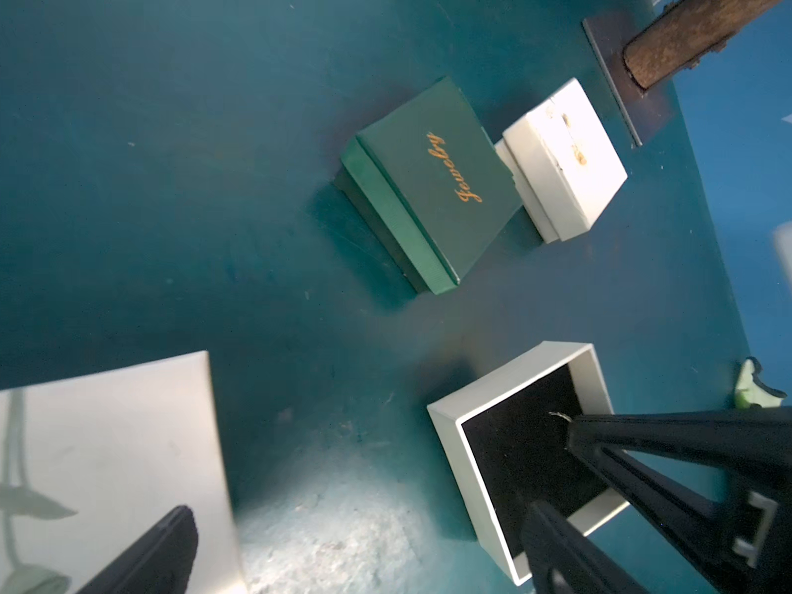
> To put the small white box at column 558, row 143 dead centre, is aiming the camera a bit more to the right the correct fix?
yes
> To fix the centring error on the small white box at column 558, row 143, should the camera be rotated right or left?
right
